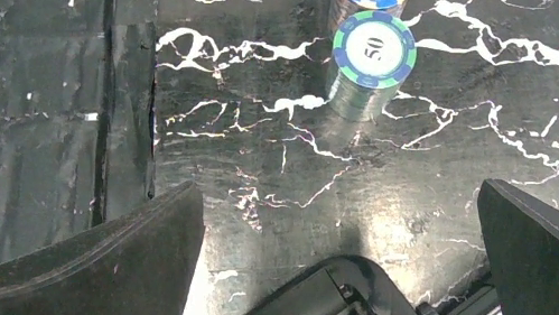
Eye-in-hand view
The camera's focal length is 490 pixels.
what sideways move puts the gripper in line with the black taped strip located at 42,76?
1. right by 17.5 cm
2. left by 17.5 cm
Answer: 2
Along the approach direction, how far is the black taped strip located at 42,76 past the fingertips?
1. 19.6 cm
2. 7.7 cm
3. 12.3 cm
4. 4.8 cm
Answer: 3
